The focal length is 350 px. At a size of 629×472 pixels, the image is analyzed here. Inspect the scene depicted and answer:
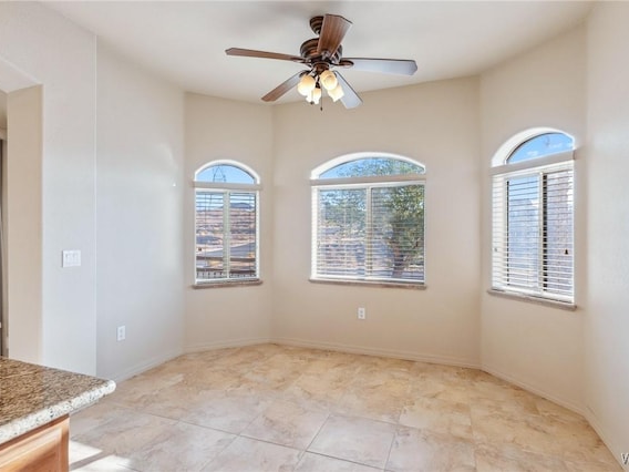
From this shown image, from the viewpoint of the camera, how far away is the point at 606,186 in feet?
7.22

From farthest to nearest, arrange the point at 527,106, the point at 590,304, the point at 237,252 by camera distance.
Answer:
the point at 237,252, the point at 527,106, the point at 590,304

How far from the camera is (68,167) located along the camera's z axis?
2.61 m

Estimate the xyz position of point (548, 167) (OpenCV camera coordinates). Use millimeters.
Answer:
(1914, -556, 2803)

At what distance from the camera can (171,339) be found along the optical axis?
150 inches

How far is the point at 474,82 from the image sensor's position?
341cm

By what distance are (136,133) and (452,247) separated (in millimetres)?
3251

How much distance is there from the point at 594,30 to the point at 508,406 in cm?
279

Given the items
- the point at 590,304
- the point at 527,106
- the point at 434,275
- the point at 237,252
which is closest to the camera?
the point at 590,304

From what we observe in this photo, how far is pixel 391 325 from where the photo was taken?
3.76 m

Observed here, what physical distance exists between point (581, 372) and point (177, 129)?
14.1 feet

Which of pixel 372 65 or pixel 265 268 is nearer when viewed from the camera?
pixel 372 65

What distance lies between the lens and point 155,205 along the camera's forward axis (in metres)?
3.61

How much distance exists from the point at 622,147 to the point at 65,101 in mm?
3666

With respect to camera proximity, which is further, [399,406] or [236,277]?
[236,277]

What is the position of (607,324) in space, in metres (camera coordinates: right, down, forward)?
(1.88, 0.56, 2.19)

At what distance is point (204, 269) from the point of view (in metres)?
4.12

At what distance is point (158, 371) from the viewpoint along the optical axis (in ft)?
11.3

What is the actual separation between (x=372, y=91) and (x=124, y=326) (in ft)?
11.2

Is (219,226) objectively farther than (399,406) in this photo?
Yes

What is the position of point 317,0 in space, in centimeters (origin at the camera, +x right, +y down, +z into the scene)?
(2, -155, 233)

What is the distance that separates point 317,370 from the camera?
136 inches

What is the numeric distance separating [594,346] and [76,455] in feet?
11.1
